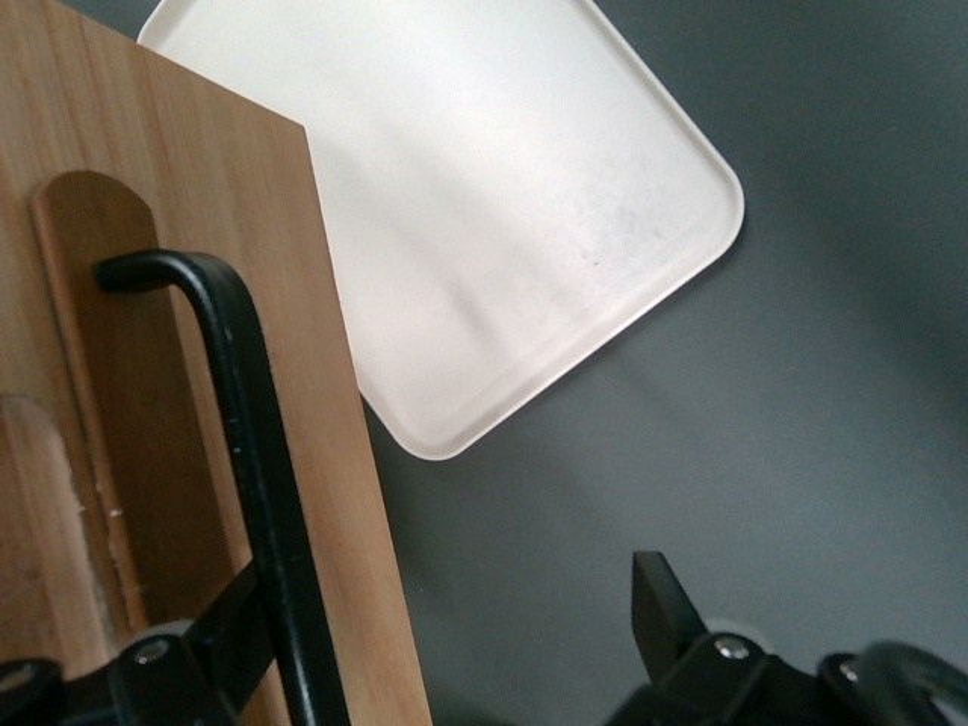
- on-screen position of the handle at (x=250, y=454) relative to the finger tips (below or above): Above
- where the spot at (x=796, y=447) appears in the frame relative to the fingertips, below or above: Above
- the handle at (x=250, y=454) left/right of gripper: Left
